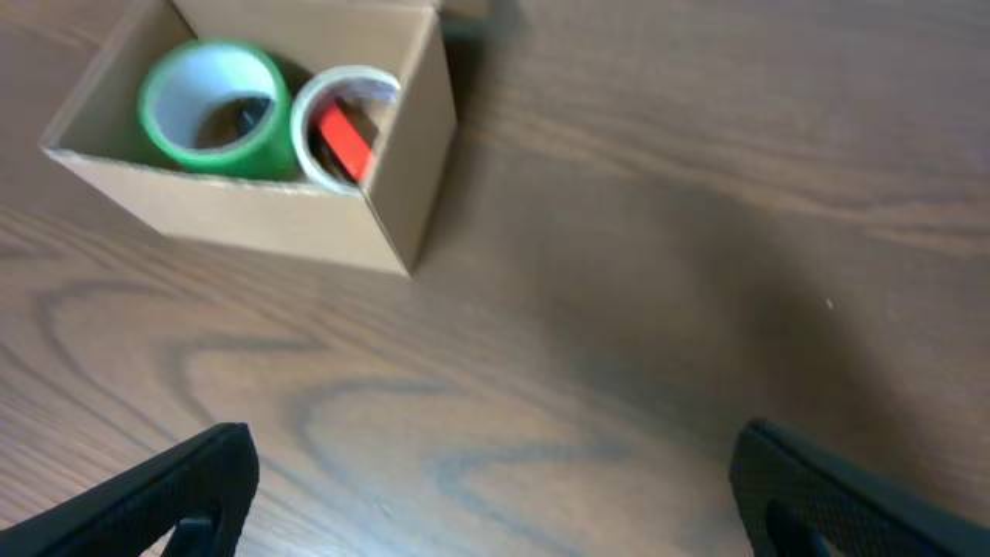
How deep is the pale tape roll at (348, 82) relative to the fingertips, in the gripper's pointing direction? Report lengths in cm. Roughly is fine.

31 cm ahead.

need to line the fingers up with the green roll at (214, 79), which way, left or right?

My answer: left.

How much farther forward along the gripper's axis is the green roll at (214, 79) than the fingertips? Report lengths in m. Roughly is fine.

I'd say 0.29 m.

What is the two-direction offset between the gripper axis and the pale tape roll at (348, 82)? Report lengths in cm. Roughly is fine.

It's 10 cm to the left and 5 cm up in the gripper's frame.

